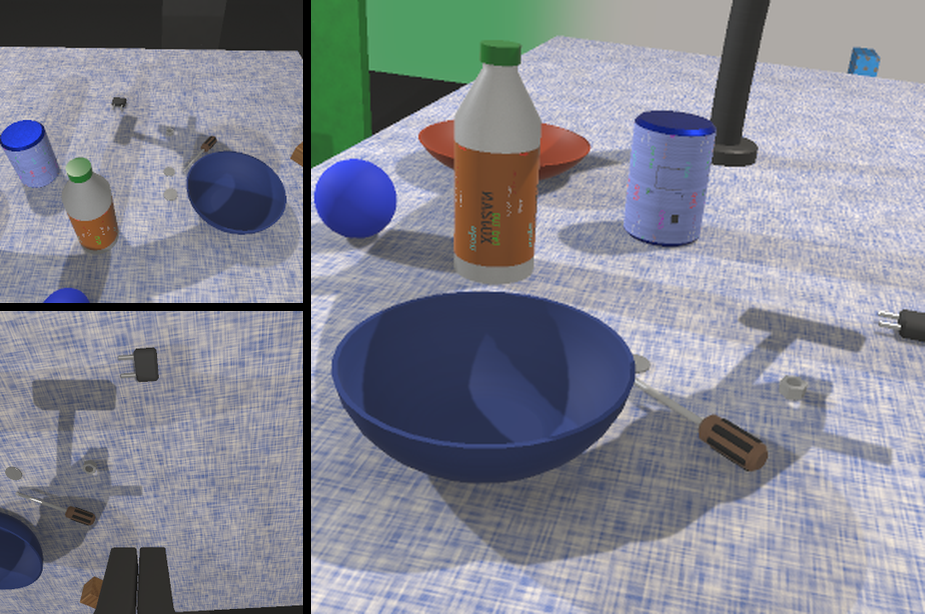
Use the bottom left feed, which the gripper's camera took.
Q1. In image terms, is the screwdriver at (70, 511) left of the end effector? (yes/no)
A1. Yes.

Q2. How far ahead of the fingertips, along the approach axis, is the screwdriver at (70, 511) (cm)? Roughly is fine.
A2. 24 centimeters.

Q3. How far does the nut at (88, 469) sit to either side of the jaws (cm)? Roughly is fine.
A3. Left: 8 centimeters.

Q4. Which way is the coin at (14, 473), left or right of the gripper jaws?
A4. Left.

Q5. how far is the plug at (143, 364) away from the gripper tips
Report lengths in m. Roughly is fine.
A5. 0.24 meters.

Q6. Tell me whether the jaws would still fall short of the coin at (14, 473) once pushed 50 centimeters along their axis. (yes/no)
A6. No.

